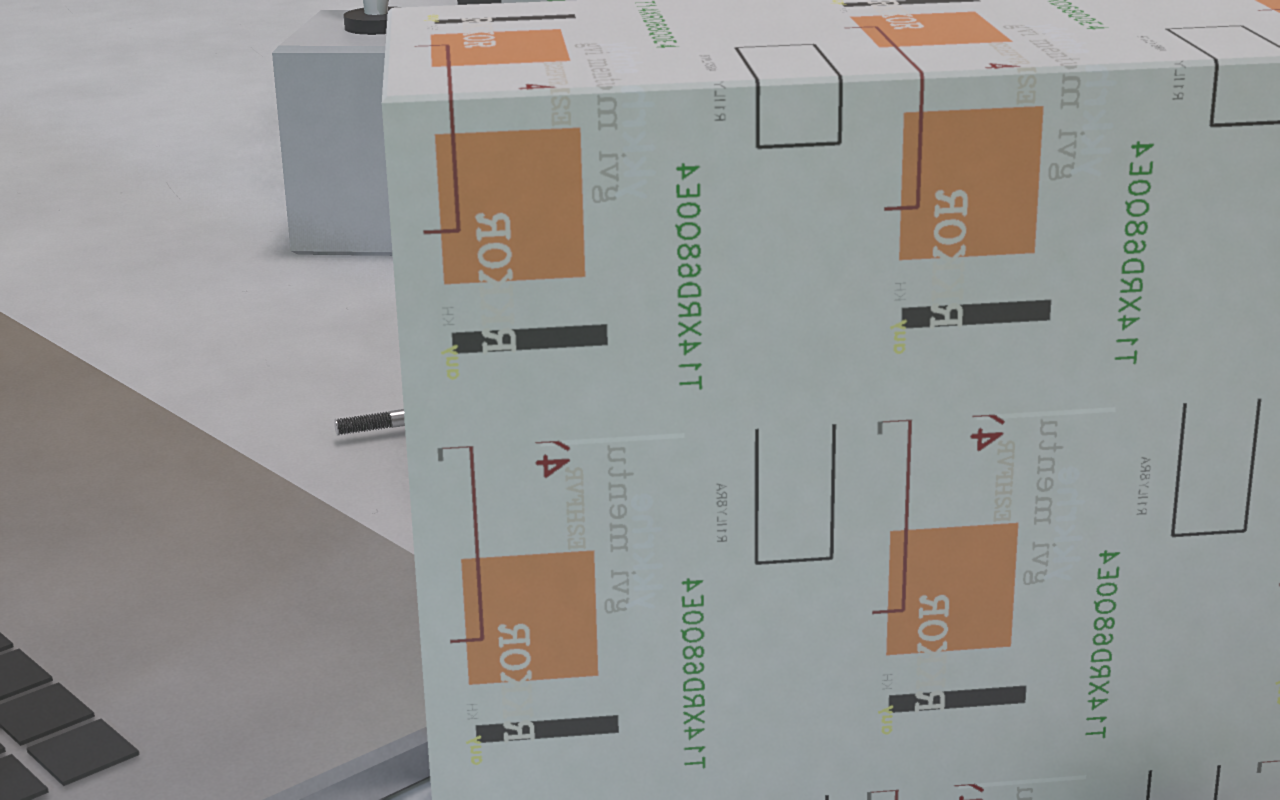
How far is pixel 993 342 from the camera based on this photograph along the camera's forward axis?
0.997ft

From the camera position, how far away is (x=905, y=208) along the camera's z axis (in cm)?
29.4

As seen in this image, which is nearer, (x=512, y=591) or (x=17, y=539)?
(x=512, y=591)

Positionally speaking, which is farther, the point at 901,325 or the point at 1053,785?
the point at 1053,785

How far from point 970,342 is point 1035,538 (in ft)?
0.120

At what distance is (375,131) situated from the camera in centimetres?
68.4

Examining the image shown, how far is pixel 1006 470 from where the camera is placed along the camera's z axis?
313 mm

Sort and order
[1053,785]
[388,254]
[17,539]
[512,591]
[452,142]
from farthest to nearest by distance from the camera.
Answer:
1. [388,254]
2. [17,539]
3. [1053,785]
4. [512,591]
5. [452,142]

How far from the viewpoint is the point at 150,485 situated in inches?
19.76

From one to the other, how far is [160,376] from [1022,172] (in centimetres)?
37.0

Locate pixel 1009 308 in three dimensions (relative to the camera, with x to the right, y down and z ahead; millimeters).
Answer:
(56, -14, 302)

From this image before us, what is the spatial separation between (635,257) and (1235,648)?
0.405ft

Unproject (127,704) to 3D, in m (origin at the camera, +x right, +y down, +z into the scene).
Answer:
(-0.105, 0.062, 0.405)

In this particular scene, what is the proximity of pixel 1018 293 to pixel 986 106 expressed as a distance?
30mm

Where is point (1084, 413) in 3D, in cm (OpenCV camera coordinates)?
(7.0, 0.2, 31.0)

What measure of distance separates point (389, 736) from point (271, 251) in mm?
351

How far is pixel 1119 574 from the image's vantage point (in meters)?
0.322

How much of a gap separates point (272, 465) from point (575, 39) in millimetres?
257

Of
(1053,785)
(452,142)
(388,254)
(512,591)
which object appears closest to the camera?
(452,142)

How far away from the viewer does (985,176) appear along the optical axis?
0.293 metres

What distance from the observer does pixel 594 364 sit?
0.299m

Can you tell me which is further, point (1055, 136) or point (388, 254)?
point (388, 254)

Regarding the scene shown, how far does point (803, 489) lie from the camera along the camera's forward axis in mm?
310
